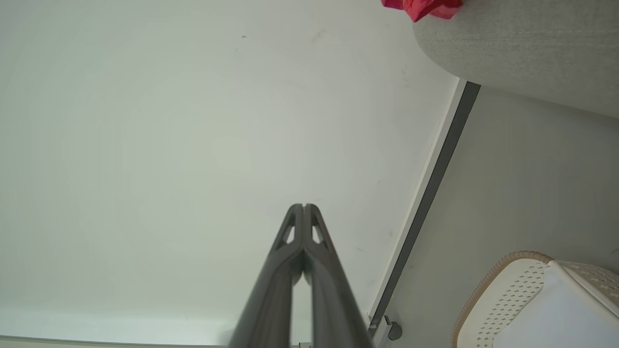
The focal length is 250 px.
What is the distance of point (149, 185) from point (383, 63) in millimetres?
704

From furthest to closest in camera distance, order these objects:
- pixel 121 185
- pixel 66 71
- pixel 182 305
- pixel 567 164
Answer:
pixel 182 305, pixel 121 185, pixel 66 71, pixel 567 164

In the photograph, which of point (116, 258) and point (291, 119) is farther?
point (116, 258)

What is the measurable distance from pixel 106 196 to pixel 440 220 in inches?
39.67

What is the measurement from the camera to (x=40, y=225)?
2.356ft

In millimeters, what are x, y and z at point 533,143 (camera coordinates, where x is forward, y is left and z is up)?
(494, -452, 63)

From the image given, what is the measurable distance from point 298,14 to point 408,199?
590 mm

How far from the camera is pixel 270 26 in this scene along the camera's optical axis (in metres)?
0.549

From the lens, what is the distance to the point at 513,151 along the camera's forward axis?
0.538 m

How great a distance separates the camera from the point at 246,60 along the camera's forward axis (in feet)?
1.887

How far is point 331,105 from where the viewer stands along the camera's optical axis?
0.634m

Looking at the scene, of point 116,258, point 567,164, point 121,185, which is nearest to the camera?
point 567,164

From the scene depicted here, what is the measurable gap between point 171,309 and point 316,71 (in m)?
1.051

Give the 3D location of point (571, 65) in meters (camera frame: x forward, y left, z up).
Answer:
(0.171, -0.185, 0.077)

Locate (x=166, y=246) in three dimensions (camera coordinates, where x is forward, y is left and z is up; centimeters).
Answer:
(79.5, 48.5, -24.1)

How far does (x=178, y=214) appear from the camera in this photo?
0.744m

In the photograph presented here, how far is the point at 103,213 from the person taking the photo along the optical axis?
2.357ft

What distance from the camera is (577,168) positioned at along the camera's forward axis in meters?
0.408

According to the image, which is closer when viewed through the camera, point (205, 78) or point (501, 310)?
point (501, 310)

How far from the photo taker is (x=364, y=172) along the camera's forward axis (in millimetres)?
727

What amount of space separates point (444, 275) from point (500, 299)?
1.007 feet

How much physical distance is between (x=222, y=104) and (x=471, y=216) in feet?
2.293

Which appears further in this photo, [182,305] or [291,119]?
[182,305]
